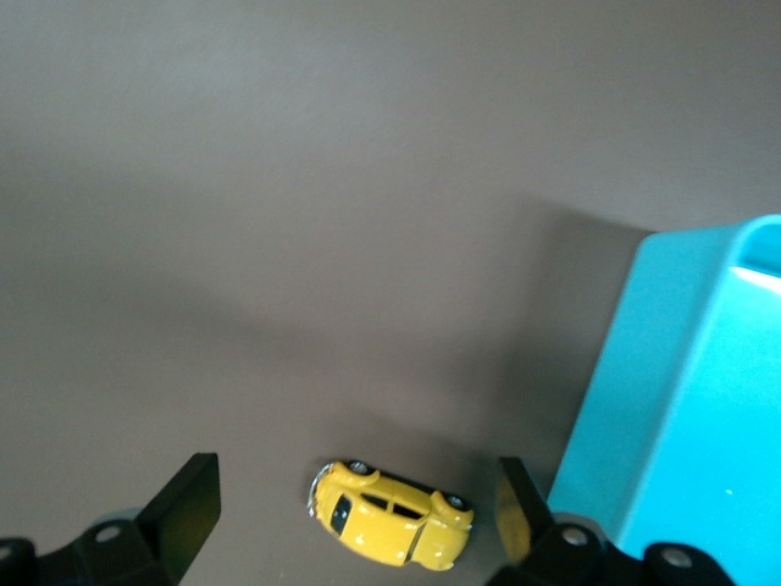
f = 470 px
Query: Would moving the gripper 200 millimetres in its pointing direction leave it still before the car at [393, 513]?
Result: no
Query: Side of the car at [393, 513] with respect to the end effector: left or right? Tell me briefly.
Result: From what I can see, right.
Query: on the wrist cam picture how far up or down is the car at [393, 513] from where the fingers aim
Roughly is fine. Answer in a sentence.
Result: Jog 93 millimetres down.
